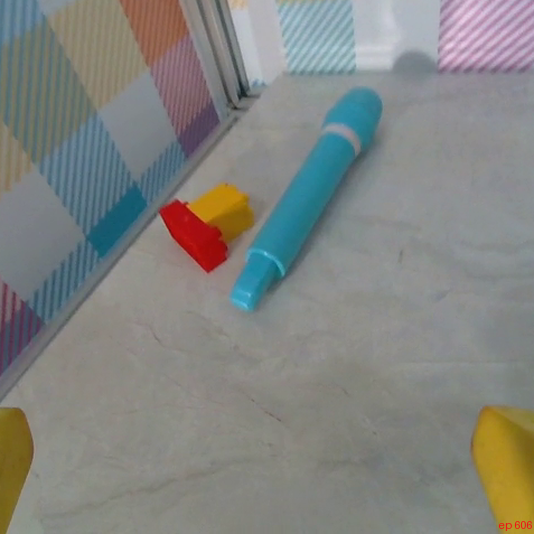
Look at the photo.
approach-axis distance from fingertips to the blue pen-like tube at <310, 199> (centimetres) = 25
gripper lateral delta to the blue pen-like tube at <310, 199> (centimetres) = 5 right
